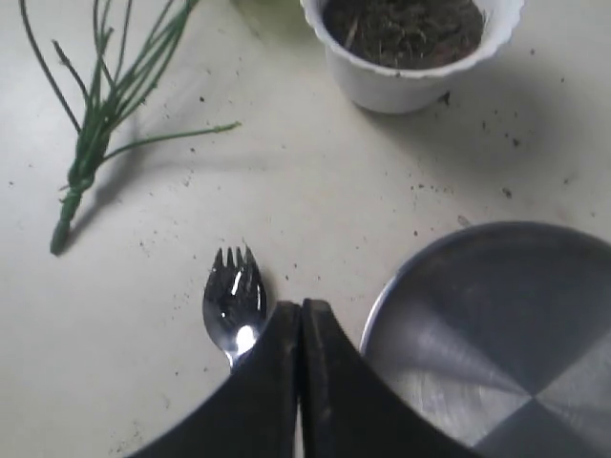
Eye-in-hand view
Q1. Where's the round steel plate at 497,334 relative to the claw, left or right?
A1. Right.

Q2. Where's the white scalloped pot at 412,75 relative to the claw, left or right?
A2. Right.

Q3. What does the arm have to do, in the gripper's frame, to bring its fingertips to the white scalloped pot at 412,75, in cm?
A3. Right by 6.0 centimetres, then up by 5.1 centimetres, then forward by 15.6 centimetres.

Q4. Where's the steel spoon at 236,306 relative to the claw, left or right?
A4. Left.

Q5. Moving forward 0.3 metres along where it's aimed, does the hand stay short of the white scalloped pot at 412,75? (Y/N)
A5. N.

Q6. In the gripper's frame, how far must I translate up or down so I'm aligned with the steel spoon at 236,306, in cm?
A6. Down by 8.0 centimetres.

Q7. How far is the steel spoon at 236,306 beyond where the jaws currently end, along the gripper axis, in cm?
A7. About 14.0 centimetres.

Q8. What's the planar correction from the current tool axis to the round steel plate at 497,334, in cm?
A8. Right by 11.4 centimetres, then down by 9.3 centimetres.

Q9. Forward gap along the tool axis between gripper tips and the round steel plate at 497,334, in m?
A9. About 0.130 metres.

